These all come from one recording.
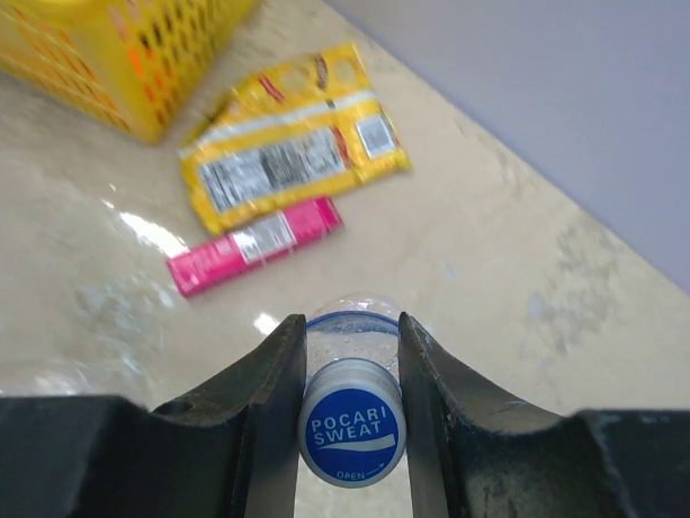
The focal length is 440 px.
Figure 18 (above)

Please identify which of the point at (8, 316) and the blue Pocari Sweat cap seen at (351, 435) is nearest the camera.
the blue Pocari Sweat cap seen at (351, 435)
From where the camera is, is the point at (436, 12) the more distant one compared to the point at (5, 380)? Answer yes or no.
yes
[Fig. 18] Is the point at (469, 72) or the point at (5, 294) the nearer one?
the point at (5, 294)
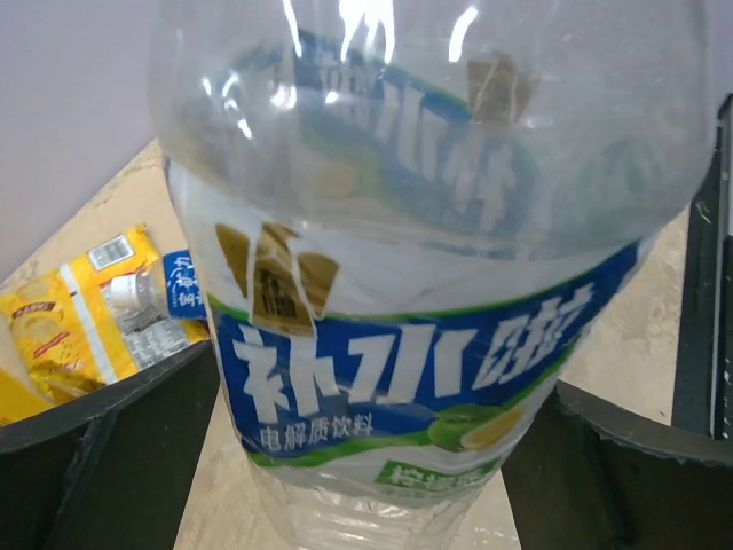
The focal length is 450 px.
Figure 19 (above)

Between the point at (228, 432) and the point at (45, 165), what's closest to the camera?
the point at (228, 432)
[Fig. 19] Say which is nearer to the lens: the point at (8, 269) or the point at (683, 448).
the point at (683, 448)
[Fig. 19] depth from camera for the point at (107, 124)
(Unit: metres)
0.579 metres
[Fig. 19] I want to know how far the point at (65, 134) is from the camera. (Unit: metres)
0.536 metres
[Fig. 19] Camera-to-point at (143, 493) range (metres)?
0.096 metres
